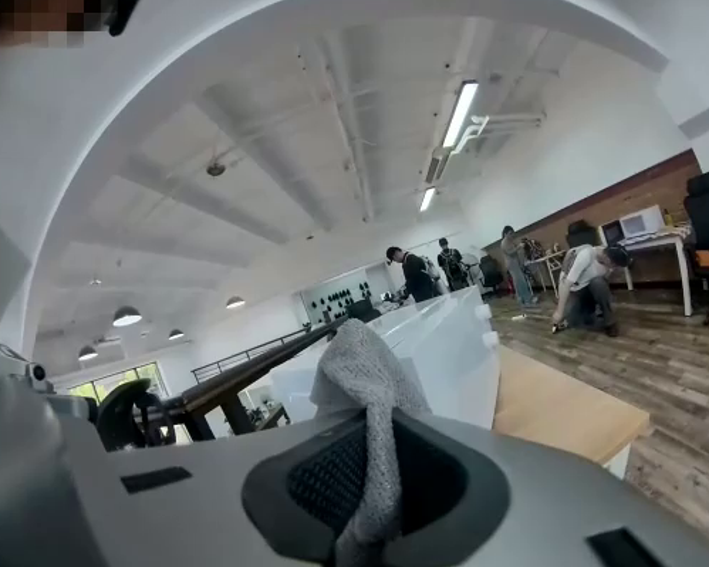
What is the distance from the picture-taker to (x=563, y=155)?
194.3 centimetres

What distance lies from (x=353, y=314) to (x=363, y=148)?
2.741m

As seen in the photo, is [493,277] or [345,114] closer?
[345,114]

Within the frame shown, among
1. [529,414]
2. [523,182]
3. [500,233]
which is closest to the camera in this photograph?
[529,414]

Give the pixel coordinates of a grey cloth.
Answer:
[360, 367]

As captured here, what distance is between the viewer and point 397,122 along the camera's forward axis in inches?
110.43

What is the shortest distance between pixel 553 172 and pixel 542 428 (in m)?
3.820

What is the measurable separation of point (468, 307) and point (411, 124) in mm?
3590

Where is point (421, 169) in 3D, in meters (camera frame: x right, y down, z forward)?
(1.380, -2.501, 4.277)

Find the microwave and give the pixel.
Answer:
(641, 222)

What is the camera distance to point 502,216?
3.903 meters

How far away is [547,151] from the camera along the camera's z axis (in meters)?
2.187

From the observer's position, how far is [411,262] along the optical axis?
2982mm

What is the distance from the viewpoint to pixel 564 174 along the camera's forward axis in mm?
2047

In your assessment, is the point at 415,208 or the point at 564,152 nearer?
the point at 564,152

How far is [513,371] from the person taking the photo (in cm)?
45.7

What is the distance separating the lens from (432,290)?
301.6cm

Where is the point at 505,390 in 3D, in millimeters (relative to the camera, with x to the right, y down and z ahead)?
(360, 257, 404)

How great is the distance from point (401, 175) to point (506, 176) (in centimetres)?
215.9
